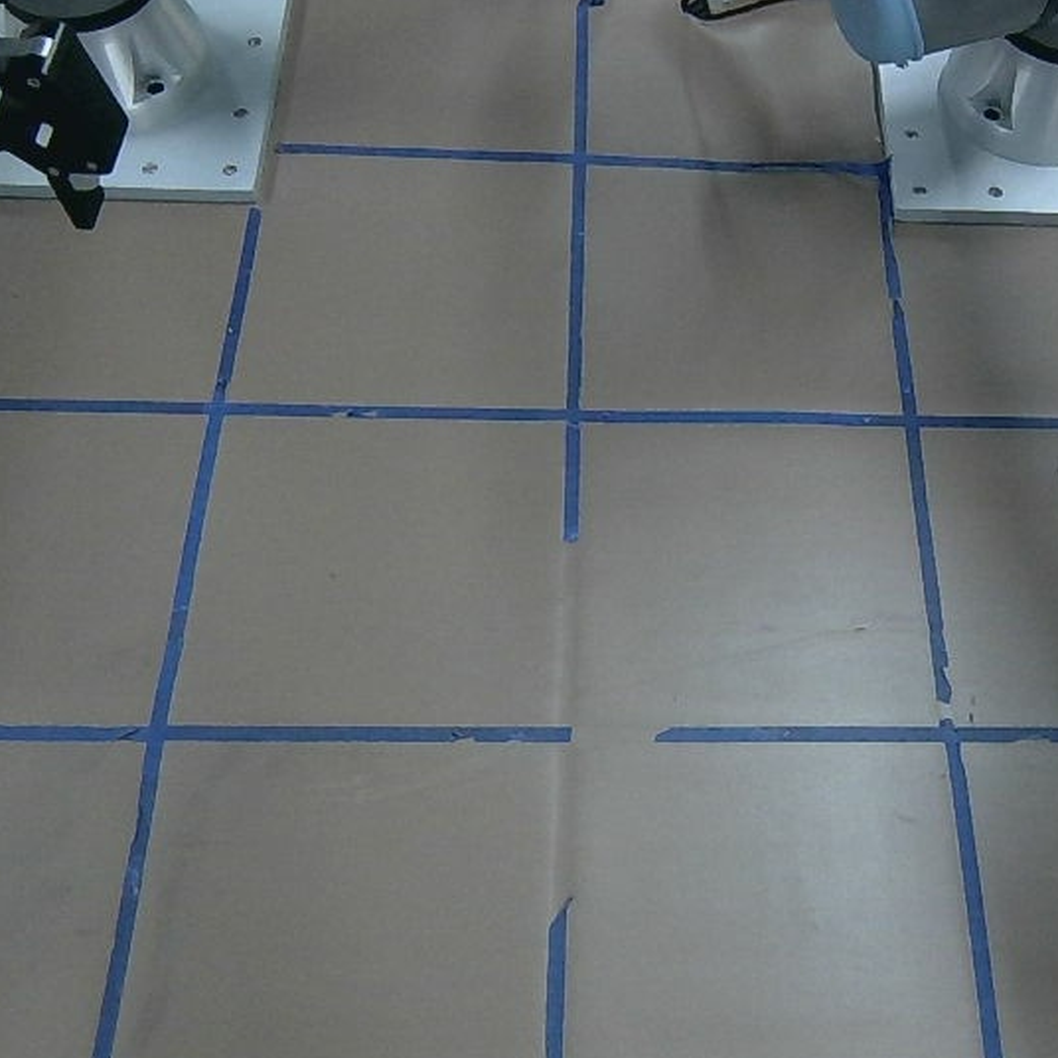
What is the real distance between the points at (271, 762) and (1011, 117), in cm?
72.8
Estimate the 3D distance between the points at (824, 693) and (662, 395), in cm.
25.1
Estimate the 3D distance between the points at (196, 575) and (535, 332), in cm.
29.2
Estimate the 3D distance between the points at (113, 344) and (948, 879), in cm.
68.2
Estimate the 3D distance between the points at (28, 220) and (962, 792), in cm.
79.7
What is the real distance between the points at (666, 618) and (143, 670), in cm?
33.0
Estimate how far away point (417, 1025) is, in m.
0.77
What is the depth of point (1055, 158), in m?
1.09
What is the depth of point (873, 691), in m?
0.88
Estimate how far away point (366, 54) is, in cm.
114.6
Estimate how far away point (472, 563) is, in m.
0.91
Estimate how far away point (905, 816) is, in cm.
83.5
